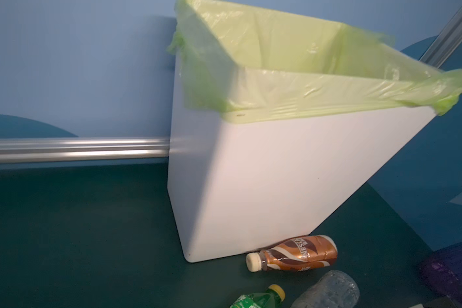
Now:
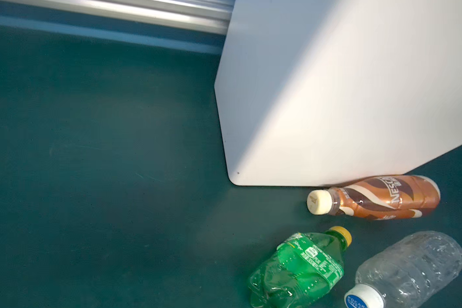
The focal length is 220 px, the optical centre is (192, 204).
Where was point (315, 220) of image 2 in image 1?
[256, 279]
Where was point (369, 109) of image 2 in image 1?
[254, 209]
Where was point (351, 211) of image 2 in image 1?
[277, 266]
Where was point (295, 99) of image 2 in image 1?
[207, 212]
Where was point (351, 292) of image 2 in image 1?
out of view
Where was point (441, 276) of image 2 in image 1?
[343, 303]
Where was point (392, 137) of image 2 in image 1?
[281, 218]
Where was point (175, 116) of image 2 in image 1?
[140, 216]
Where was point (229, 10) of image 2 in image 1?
[168, 143]
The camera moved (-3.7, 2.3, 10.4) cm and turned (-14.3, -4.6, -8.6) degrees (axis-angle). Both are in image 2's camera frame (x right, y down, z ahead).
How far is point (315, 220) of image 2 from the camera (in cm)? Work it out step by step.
Match in image 1: (256, 279)
Lens distortion: small, but non-square pixels can throw off triangulation
Depth ≈ 31.8 cm
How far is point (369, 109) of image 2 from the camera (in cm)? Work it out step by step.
Match in image 1: (254, 209)
Lens distortion: small, but non-square pixels can throw off triangulation
Depth ≈ 19.0 cm
